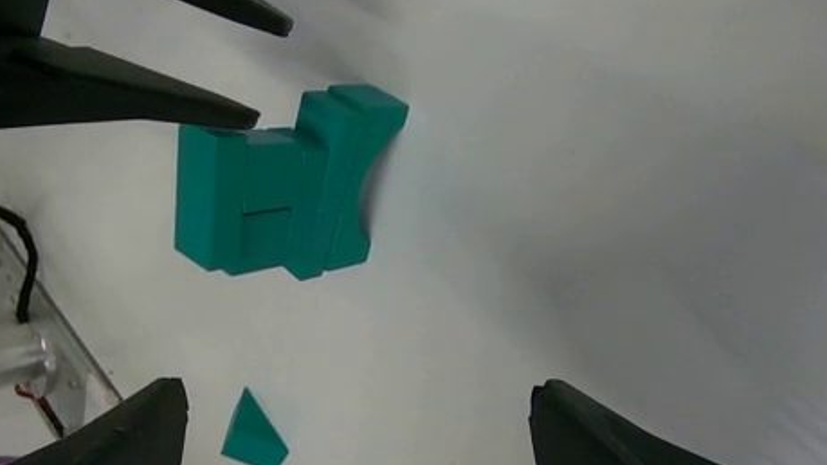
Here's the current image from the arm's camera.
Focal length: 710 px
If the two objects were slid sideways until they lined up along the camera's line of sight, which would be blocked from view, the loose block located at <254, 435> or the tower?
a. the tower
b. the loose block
b

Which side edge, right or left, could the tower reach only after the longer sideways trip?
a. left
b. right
b

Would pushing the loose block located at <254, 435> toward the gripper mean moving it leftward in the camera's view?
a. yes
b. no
b

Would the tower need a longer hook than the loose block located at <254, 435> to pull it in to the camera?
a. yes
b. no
b

